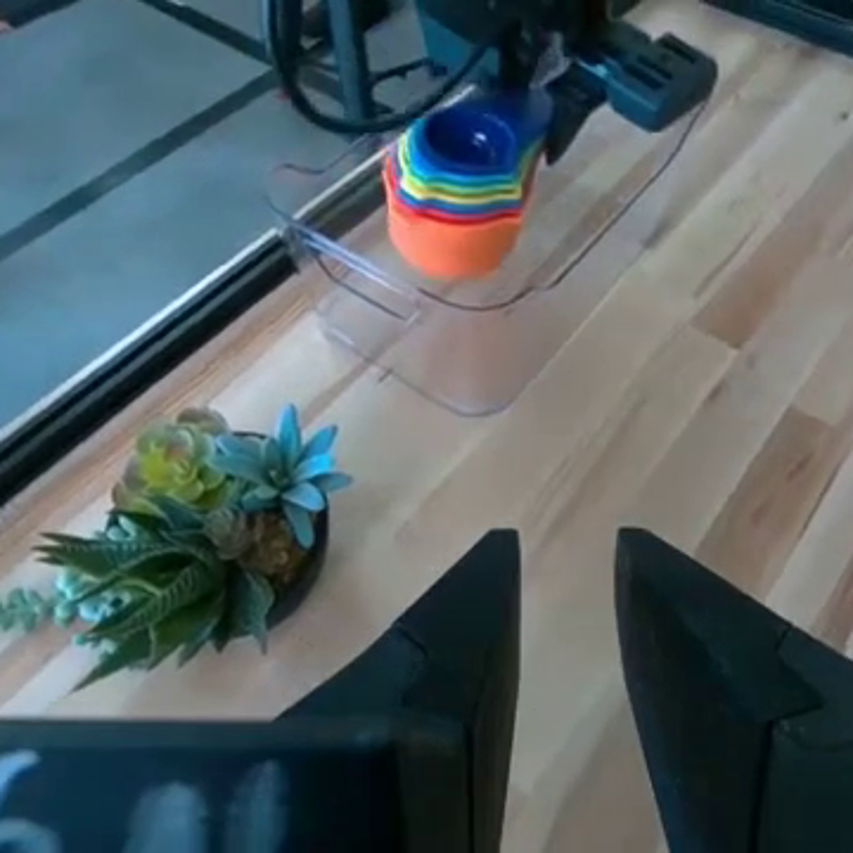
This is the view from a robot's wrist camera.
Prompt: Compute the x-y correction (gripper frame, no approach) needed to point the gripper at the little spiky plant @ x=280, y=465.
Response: 10.9 centimetres to the left / 7.3 centimetres down

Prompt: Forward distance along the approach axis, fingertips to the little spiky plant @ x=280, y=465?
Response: about 21.5 centimetres

